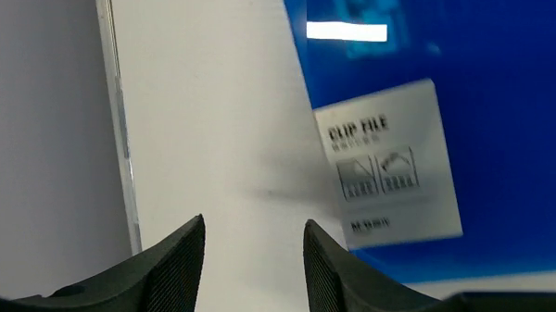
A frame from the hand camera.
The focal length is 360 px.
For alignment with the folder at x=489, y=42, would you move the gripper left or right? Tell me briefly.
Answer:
Measured against the claw, the folder at x=489, y=42 lies right.
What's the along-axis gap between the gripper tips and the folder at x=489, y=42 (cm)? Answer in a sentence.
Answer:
In the gripper's forward direction, the gap from the tips to the folder at x=489, y=42 measures 5.7 centimetres.
